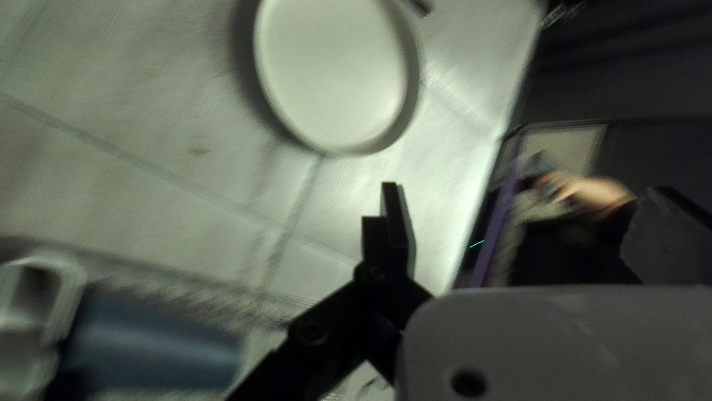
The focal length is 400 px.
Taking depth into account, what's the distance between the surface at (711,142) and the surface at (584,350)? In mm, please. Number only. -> 2488
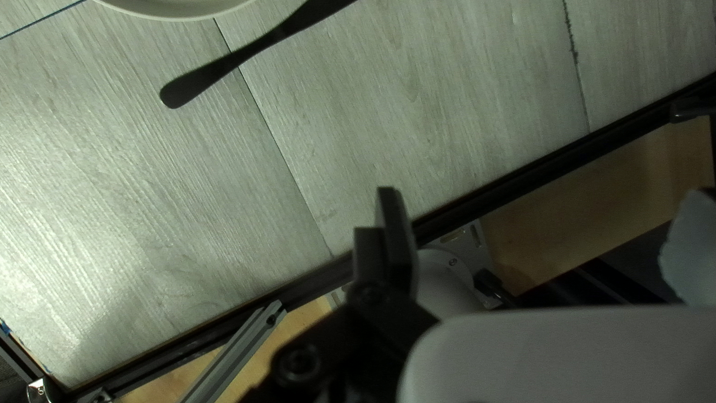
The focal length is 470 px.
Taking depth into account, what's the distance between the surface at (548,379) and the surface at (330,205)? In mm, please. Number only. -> 408
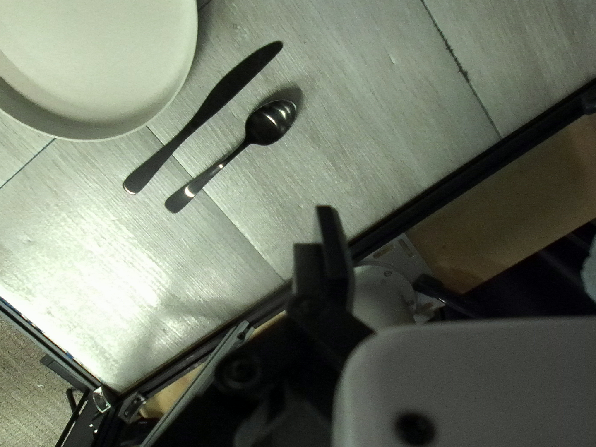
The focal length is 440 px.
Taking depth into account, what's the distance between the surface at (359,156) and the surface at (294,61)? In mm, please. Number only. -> 129
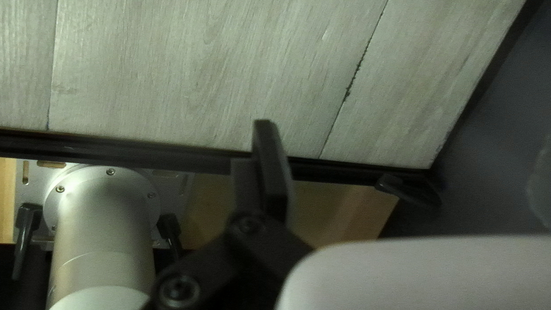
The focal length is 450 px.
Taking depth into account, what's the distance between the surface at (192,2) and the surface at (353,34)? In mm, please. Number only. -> 171
